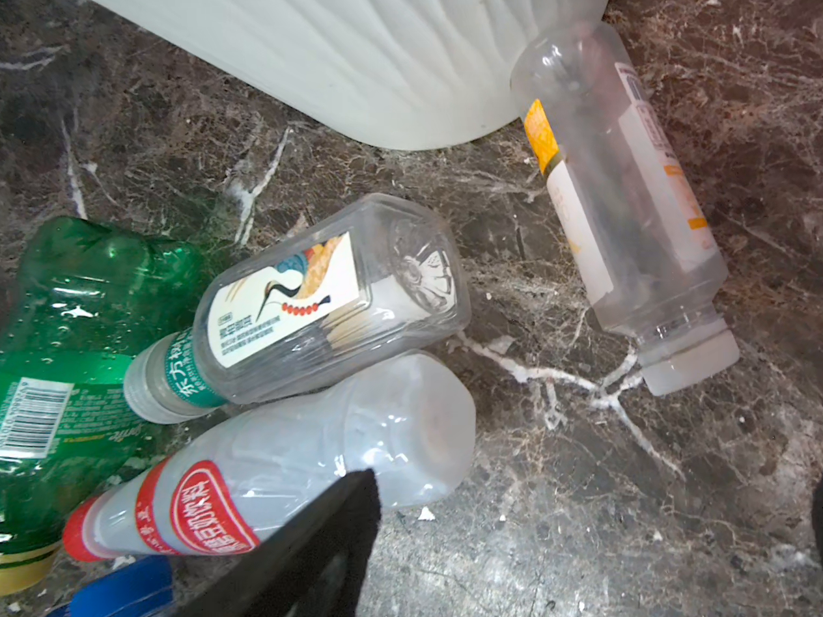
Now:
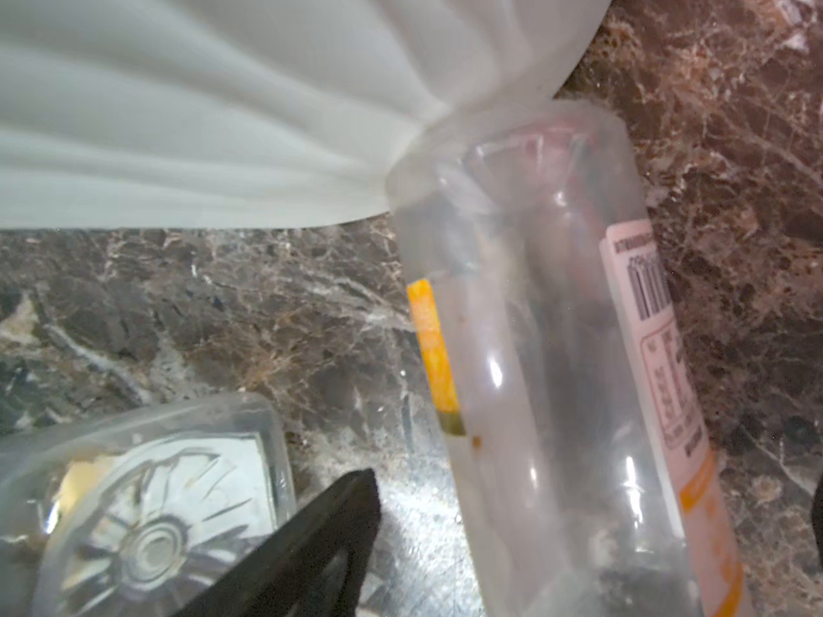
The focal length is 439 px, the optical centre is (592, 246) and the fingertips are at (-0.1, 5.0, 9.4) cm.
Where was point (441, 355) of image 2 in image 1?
[548, 130]
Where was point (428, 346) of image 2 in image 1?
[540, 131]
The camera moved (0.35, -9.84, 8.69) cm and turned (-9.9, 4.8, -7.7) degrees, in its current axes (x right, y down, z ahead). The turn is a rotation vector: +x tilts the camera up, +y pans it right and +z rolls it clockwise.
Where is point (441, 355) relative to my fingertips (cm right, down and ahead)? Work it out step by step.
In image 1: (548, 130)
Lens distortion: small
Corrected for the turn = (548, 130) rotated by (9.9, -4.8, 7.7) degrees = (529, 34)
Disparity in y = 34 - 355 = -321 px
Pixels from centre = 34 - 246 = -212 px
Depth = (focal length * move down - pixels from centre * move ahead) / disparity = (439 * (-9.84) - (-212) * 8.69) / (-321) = (-4319.76 - (-1842.28)) / (-321) = -2477.48 / (-321) = 7.7 cm
Right of the camera = (x - centre x) * depth / focal length = (441 - 592) * 7.7 / 439 = -2.6 cm
Down from the camera = (y - centre y) * depth / focal length = (355 - 246) * 7.7 / 439 = 1.9 cm
Offset = (right, down, depth) - fingertips = (-2.6, 1.9, 7.7) - (-0.1, 5.0, 9.4) = (-2.5, -3.1, -1.7) cm
Is that point where the fingertips would close? no
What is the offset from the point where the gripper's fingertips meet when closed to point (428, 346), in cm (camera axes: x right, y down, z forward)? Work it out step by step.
In image 1: (540, 131)
Lens distortion: small
Corrected for the turn = (540, 131) rotated by (9.9, -4.8, 7.7) degrees = (520, 34)
Disparity in y = 34 - 346 = -312 px
Pixels from centre = 34 - 246 = -212 px
Depth = (focal length * move down - pixels from centre * move ahead) / disparity = (439 * (-9.84) - (-212) * 8.69) / (-312) = (-4319.76 - (-1842.28)) / (-312) = -2477.48 / (-312) = 7.9 cm
Right of the camera = (x - centre x) * depth / focal length = (428 - 592) * 7.9 / 439 = -3.0 cm
Down from the camera = (y - centre y) * depth / focal length = (346 - 246) * 7.9 / 439 = 1.8 cm
Offset = (right, down, depth) - fingertips = (-3.0, 1.8, 7.9) - (-0.1, 5.0, 9.4) = (-2.9, -3.2, -1.5) cm
Is that point where the fingertips would close? no
